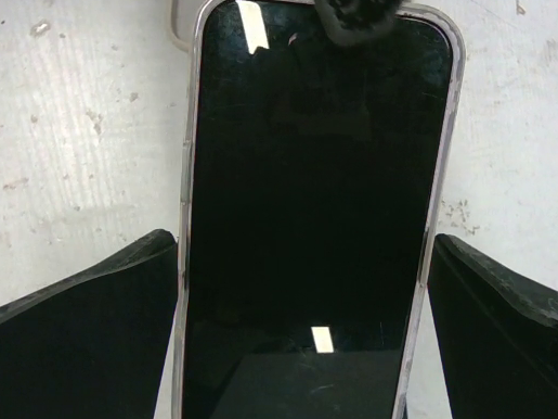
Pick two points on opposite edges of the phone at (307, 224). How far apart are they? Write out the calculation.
Physical size ≈ 7.3 cm
Edge pixels: (182, 213), (432, 235)
Apparent size = √((432 - 182)² + (235 - 213)²) = 251 px
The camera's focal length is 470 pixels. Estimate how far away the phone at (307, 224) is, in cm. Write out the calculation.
Distance from the camera = focal length · physical size / apparent size = 470 · 7.3 / 251 = 13.7 cm
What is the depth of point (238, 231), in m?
0.137
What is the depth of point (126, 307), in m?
0.106
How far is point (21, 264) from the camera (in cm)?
27.4
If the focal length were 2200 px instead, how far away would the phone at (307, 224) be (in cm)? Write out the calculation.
Distance from the camera = focal length · physical size / apparent size = 2200 · 7.3 / 251 = 64.0 cm
